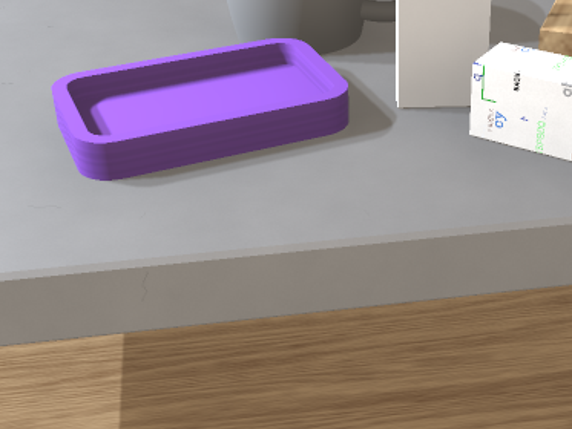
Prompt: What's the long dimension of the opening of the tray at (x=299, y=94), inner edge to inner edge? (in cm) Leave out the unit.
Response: 10.0

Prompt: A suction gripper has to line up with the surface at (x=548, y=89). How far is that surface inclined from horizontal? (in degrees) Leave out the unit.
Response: 89

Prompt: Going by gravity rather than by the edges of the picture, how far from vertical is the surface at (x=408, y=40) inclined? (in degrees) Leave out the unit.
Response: 0

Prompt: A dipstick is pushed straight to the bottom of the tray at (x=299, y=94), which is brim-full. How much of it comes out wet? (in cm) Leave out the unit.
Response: 1.0

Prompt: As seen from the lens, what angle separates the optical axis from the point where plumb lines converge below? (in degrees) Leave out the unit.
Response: 59

